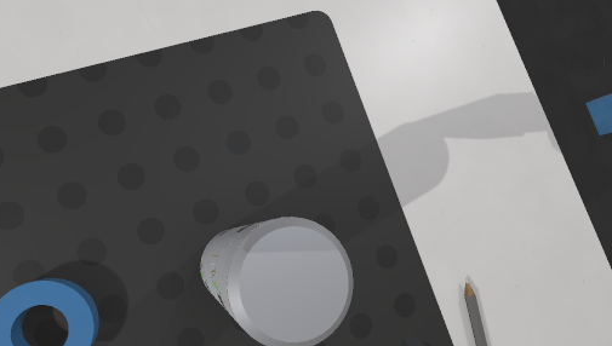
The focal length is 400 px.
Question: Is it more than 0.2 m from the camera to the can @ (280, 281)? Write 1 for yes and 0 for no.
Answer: 0

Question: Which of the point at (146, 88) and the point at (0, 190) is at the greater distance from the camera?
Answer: point at (146, 88)

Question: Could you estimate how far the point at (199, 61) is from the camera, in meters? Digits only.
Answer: 0.294

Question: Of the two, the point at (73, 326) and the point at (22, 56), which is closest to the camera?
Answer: point at (73, 326)

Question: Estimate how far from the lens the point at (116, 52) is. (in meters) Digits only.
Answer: 0.274

